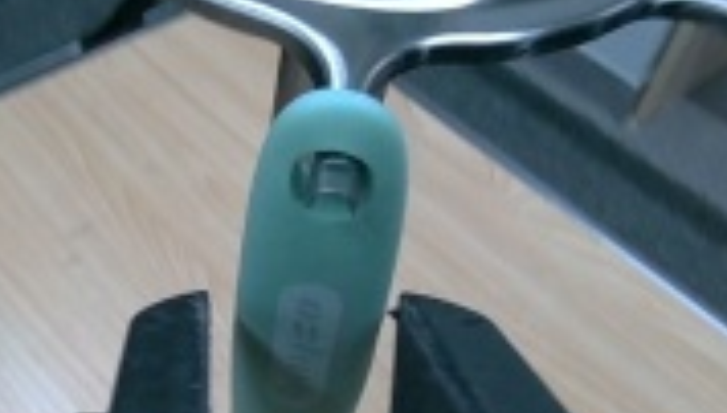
the surface at (381, 382) z-depth	53.2 cm.
the surface at (704, 108) z-depth	177.4 cm.
the surface at (598, 398) z-depth	55.2 cm.
the surface at (136, 124) z-depth	65.4 cm.
the surface at (492, 292) z-depth	59.7 cm.
the surface at (500, 357) z-depth	9.3 cm.
